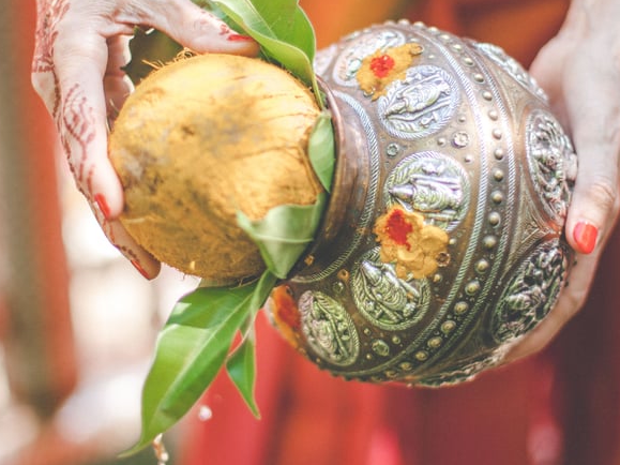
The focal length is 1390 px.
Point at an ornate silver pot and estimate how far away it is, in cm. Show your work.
Position in the image: (431, 212)
Edge pixels: (404, 379), (456, 38)
Size in the image = sqrt((456 - 404)**2 + (379 - 38)**2) = 345 px
True size ~ 16.5 cm
Depth = focal length * true size / size in the image = 1390 * 16.5 / 345 = 66.5 cm
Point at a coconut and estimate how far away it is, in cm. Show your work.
Position in the image: (212, 160)
Edge pixels: (170, 265), (252, 58)
Size in the image = sqrt((252 - 170)**2 + (265 - 58)**2) = 223 px
True size ~ 9.7 cm
Depth = focal length * true size / size in the image = 1390 * 9.7 / 223 = 60.5 cm
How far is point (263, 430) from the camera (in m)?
1.009
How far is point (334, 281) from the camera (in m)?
0.658
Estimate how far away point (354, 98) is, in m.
0.667
